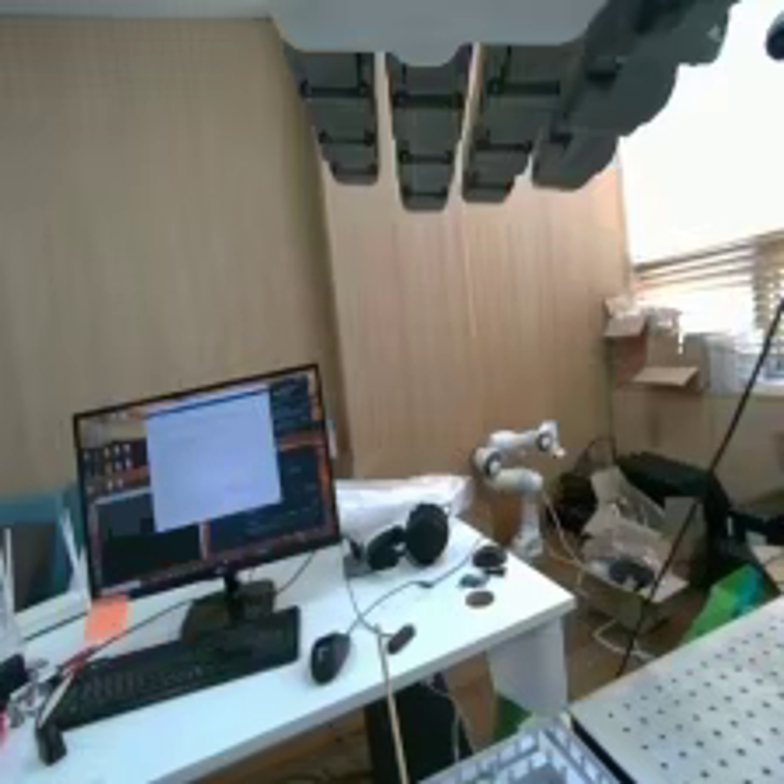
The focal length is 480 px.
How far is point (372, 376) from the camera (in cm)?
272.7
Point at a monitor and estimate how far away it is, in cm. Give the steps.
Pixel: (180, 488)
Edges: (87, 499), (330, 469)
Size in the image = sqrt((330 - 87)^2 + (499 - 469)^2) = 245 px
Actual size ≈ 51.9 cm
Distance = focal length * actual size / size in the image = 480 * 51.9 / 245 = 101.7 cm
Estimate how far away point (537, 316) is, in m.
3.078
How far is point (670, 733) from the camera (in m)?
0.513
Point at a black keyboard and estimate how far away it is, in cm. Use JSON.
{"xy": [99, 691], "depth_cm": 86.1}
